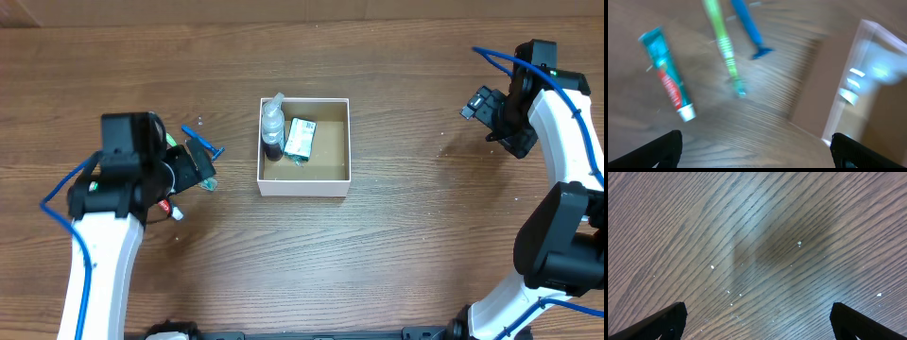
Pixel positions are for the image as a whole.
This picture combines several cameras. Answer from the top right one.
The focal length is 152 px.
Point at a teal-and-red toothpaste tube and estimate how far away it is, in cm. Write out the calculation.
Location: (667, 76)
Edge pixels: (649, 31), (690, 120)
Size in the image = sqrt((690 - 649)**2 + (120 - 31)**2) = 98 px
Real size ~ 14.9 cm
Distance = focal length * real size / size in the image = 152 * 14.9 / 98 = 23.1 cm
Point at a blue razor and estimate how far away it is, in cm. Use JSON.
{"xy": [750, 28], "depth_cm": 27.7}
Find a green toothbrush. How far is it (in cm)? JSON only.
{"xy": [722, 42], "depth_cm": 26.4}
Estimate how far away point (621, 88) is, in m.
0.225
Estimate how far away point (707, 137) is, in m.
0.258
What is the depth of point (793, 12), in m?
0.302
